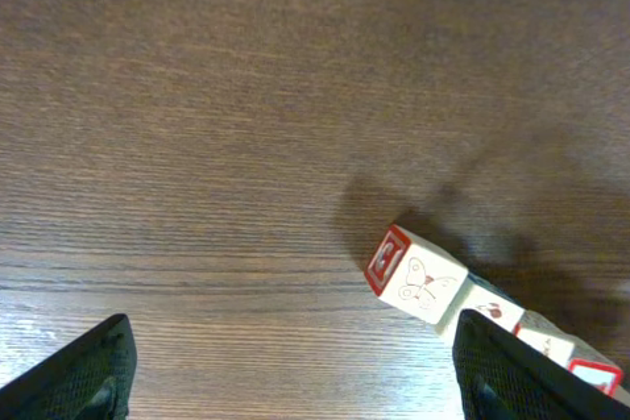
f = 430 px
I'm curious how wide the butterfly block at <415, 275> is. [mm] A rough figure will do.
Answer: Roughly 39 mm.
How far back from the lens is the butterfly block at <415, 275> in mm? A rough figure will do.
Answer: Roughly 186 mm.
